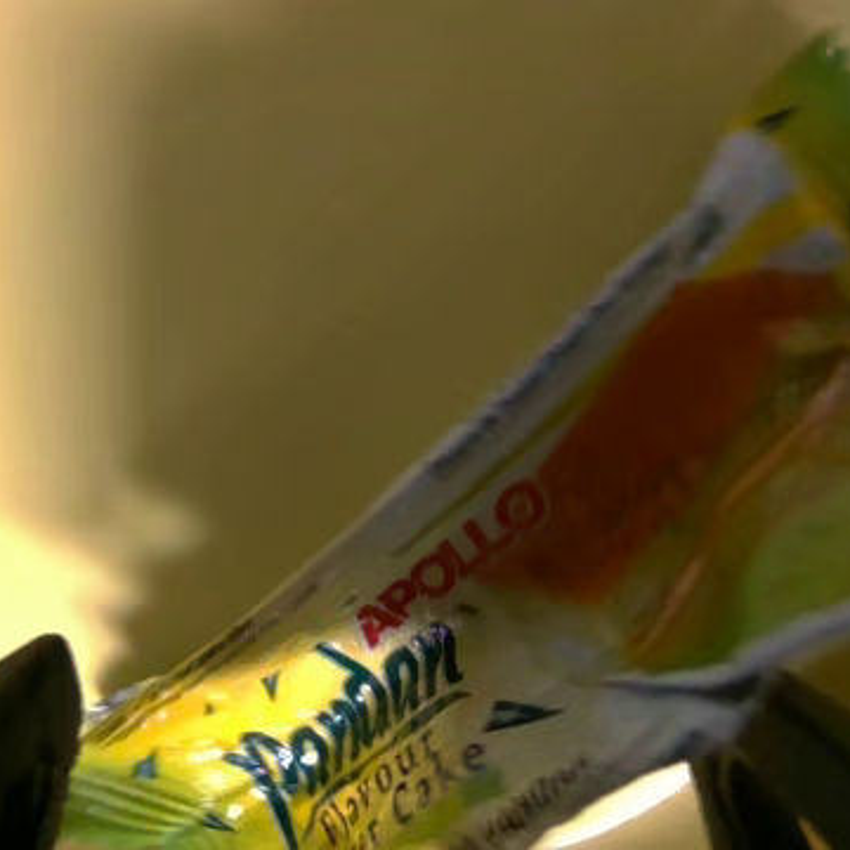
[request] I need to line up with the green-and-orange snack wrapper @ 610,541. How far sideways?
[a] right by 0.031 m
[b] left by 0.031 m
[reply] a
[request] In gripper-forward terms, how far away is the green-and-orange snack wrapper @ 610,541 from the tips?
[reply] 0.010 m.
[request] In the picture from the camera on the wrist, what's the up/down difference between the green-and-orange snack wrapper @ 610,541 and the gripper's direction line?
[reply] Up by 0.017 m.
